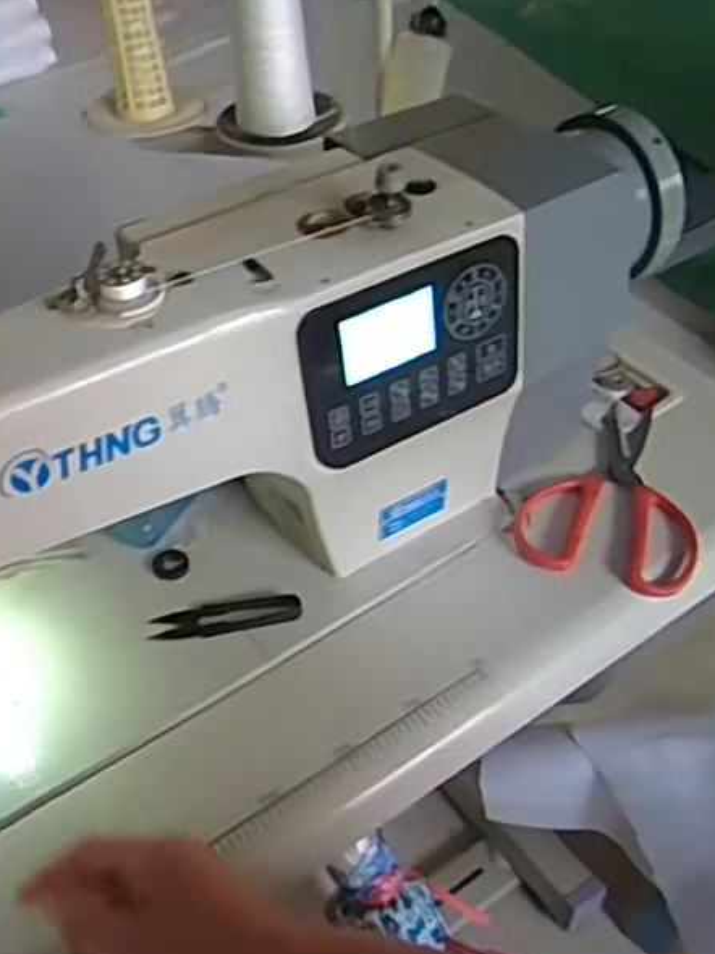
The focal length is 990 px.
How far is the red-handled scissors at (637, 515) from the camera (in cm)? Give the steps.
Edge pixels: (599, 441), (692, 578)
Physical span across the view ~ 12.0 cm
Span in the image = sqrt((692 - 599)**2 + (578 - 441)**2) = 166 px
Distance from the camera = focal length * physical span / span in the image = 990 * 12.0 / 166 = 71.6 cm
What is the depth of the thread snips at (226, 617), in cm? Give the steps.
Edge pixels: (149, 636), (303, 607)
Physical span across the view ~ 10.2 cm
Span in the image = sqrt((303 - 149)**2 + (636 - 607)**2) = 157 px
Distance from the camera = focal length * physical span / span in the image = 990 * 10.2 / 157 = 64.3 cm
